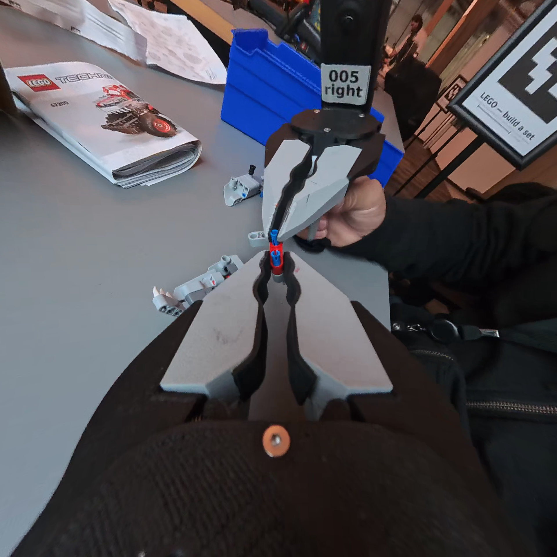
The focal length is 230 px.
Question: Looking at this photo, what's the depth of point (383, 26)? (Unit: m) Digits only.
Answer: 0.154

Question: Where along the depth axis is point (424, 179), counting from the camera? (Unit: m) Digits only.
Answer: 3.778

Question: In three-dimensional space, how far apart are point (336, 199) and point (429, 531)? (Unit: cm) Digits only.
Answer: 15.4

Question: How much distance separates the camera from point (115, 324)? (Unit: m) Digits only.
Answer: 0.143

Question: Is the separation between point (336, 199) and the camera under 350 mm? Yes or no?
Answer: Yes

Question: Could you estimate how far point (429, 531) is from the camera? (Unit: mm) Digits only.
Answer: 39

